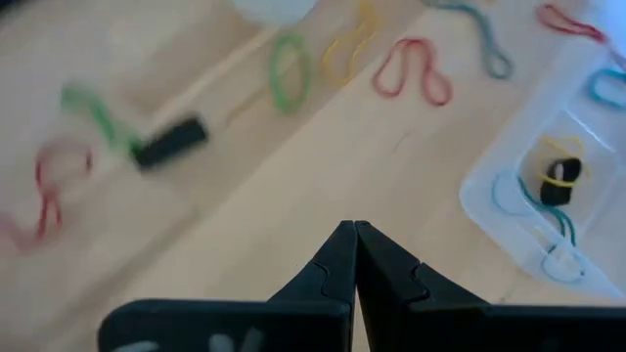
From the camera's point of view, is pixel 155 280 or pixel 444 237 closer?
pixel 155 280

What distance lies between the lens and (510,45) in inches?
13.66

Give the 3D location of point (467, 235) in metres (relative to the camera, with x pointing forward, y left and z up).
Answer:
(0.289, -0.139, -0.051)

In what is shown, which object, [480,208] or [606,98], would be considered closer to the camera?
[480,208]

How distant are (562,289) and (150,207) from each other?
374 mm

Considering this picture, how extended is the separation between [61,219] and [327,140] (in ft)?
0.716

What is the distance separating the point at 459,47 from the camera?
1.097 ft

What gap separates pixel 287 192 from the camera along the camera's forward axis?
270mm

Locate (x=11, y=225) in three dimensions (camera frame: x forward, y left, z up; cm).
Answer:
(22.9, 22.3, -3.4)

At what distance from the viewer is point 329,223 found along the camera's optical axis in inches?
10.64

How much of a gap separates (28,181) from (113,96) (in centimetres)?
9.0

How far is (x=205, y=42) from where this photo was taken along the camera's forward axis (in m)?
0.286

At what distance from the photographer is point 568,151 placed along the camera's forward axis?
1.080ft

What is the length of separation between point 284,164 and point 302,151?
0.068ft

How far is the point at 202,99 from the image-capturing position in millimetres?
275

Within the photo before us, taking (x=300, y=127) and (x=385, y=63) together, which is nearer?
(x=300, y=127)

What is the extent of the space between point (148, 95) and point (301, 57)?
5.53 inches

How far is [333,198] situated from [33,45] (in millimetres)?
280

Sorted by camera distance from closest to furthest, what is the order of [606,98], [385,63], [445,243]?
[445,243] → [385,63] → [606,98]

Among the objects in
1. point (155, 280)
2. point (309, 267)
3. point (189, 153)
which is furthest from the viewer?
point (189, 153)

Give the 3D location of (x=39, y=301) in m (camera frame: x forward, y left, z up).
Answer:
(0.222, 0.196, -0.087)

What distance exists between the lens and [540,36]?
1.173 ft

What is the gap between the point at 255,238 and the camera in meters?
0.257
